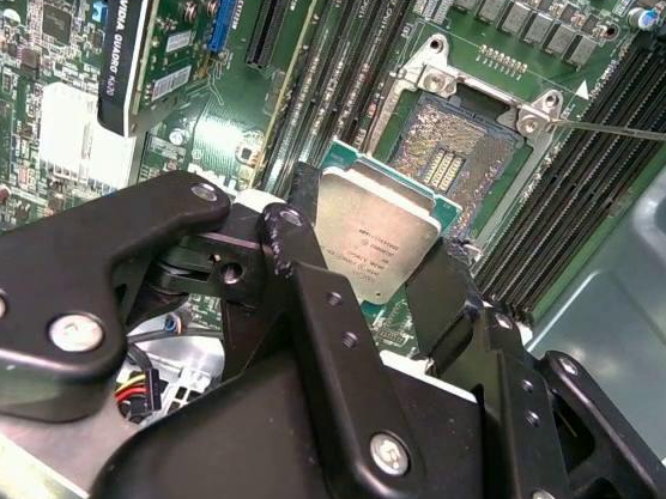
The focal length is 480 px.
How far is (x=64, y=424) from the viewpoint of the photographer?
6.1cm

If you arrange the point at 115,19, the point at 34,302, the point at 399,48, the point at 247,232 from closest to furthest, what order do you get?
the point at 34,302, the point at 247,232, the point at 115,19, the point at 399,48

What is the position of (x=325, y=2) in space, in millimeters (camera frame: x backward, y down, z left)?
(-192, -100, 3)

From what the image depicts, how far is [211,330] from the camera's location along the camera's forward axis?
0.280 metres

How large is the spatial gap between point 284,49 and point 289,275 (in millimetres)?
144

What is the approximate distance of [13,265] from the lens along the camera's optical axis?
6.7 centimetres

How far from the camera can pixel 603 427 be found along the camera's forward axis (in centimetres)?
9.6

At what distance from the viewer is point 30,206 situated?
253 millimetres

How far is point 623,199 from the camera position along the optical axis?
8.72 inches

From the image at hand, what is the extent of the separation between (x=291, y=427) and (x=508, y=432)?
38 millimetres

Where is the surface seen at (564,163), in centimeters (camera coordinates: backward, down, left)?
(-21.7, -4.0, -10.7)

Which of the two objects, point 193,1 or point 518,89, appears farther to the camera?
point 518,89

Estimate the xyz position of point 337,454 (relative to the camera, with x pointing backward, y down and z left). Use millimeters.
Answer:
(-61, 27, -1)

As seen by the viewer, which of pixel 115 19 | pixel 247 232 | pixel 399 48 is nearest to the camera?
pixel 247 232

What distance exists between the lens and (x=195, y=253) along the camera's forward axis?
0.104 metres

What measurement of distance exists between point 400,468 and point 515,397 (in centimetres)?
3.8

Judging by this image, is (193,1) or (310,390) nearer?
(310,390)

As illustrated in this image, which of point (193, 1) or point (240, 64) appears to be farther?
point (240, 64)

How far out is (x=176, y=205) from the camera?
9.8 cm

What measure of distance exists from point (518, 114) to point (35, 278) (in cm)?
19.6

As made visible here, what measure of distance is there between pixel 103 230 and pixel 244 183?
157 millimetres

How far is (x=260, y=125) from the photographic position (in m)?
0.221

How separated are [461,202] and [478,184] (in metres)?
0.012
